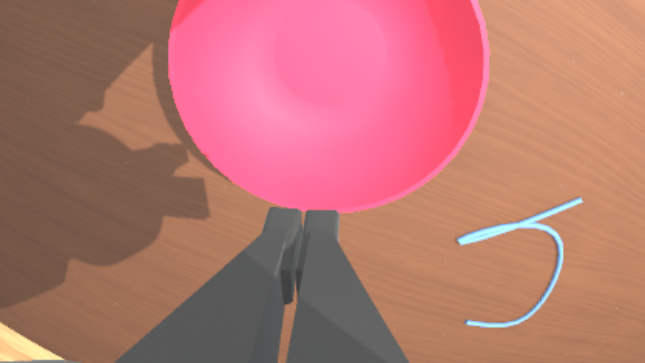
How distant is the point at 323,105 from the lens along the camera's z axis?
0.772ft

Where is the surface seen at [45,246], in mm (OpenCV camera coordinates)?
(-273, 70, 331)

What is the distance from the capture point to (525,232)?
0.281 m

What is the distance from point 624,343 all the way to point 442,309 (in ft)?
0.914

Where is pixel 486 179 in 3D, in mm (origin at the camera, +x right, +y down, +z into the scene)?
(112, 0, 259)

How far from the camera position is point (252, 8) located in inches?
7.95

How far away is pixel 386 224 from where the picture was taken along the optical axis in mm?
283

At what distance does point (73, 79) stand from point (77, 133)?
42 mm

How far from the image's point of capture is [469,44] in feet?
0.588

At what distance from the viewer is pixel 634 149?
0.238 metres

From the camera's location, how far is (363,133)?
236mm

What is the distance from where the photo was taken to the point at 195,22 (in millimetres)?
185

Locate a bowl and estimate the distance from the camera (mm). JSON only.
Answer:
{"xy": [329, 57], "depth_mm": 220}
